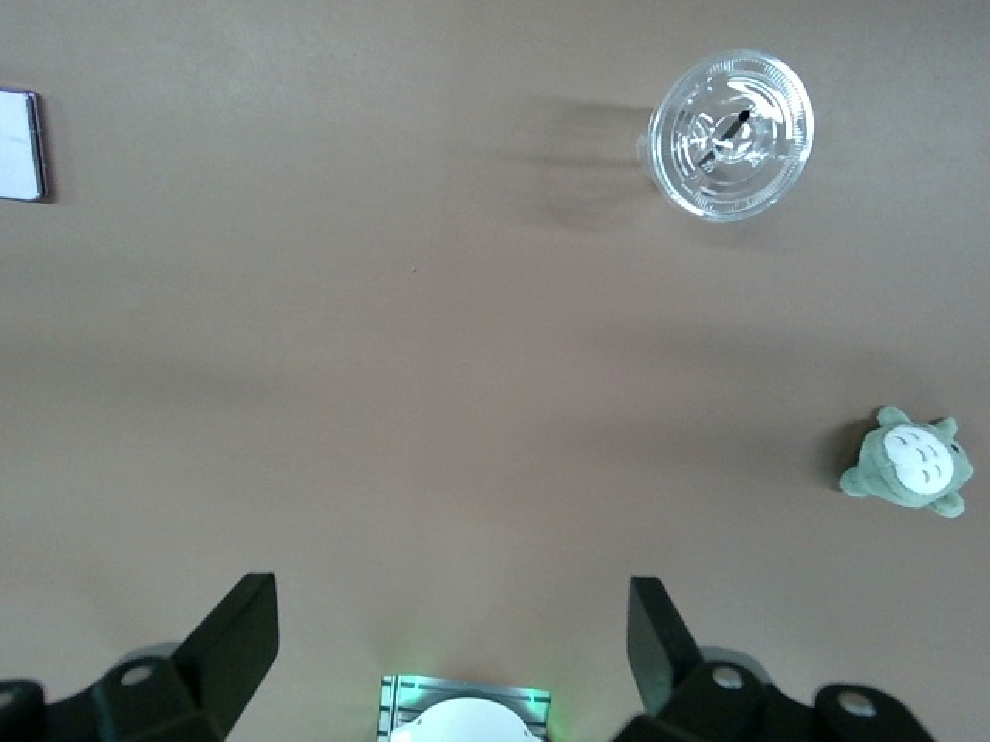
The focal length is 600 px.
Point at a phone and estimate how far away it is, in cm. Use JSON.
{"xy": [28, 153], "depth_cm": 49.3}
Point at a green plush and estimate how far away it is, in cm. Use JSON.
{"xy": [913, 462], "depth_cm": 52.1}
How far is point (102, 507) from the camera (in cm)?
61.8
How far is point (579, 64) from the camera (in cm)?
48.1
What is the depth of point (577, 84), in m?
0.486
